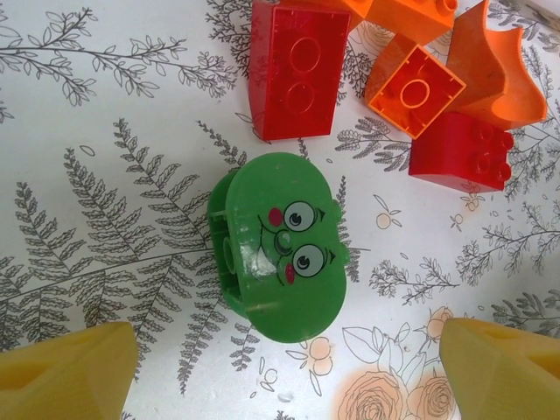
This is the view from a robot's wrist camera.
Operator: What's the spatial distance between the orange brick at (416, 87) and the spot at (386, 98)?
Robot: 1.4 centimeters
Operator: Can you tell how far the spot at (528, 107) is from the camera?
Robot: 16.6 centimeters
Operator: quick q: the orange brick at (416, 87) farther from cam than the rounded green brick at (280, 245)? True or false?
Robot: True
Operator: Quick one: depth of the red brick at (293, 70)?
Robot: 12.7 centimeters
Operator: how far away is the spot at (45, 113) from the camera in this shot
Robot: 11.4 centimeters
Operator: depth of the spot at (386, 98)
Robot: 15.7 centimeters
